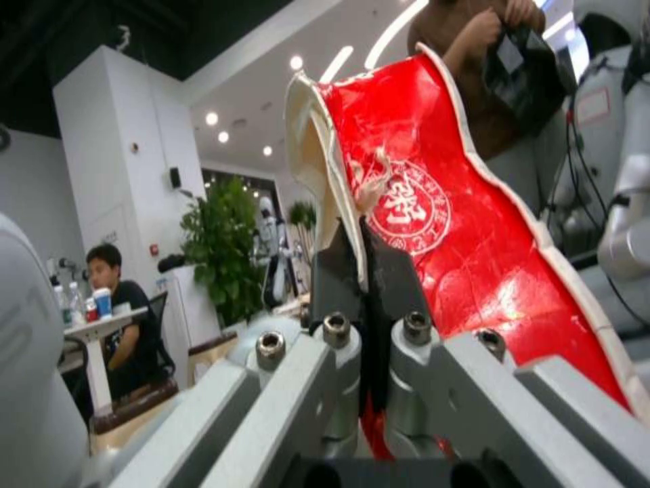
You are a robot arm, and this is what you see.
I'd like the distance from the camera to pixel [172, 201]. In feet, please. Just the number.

11.4

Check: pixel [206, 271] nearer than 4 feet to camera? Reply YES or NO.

NO

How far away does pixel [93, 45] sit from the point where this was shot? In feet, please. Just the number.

10.7

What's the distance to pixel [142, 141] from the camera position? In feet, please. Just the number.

11.0

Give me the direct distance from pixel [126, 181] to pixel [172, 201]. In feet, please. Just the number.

1.5

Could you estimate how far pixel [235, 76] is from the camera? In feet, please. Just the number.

13.4

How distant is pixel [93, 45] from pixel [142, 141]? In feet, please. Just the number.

2.7

